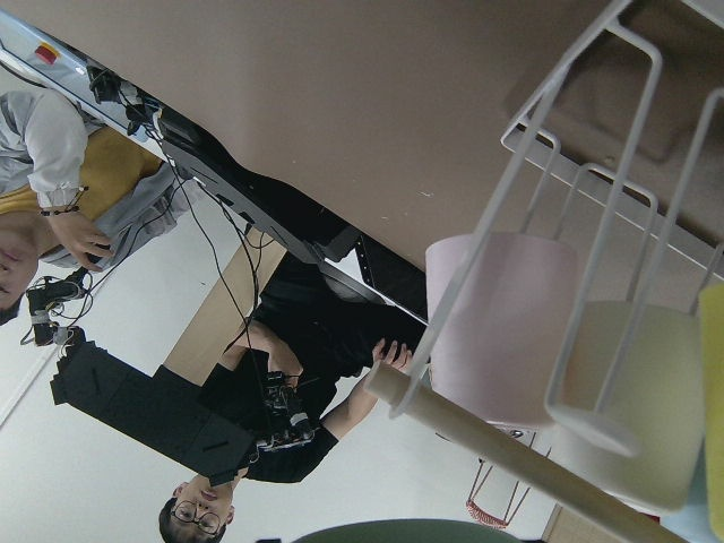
the spot at pixel (442, 526) depth (from camera) = 0.18 metres
lens-to-spot at pixel (307, 388) distance = 1.70 metres
the spot at pixel (24, 249) depth (from camera) = 1.25 metres
the spot at pixel (13, 226) camera depth = 1.26 metres
distance camera to the spot at pixel (308, 32) = 0.32 metres
direct distance the spot at pixel (24, 249)–the spot at pixel (308, 32) = 1.21 metres
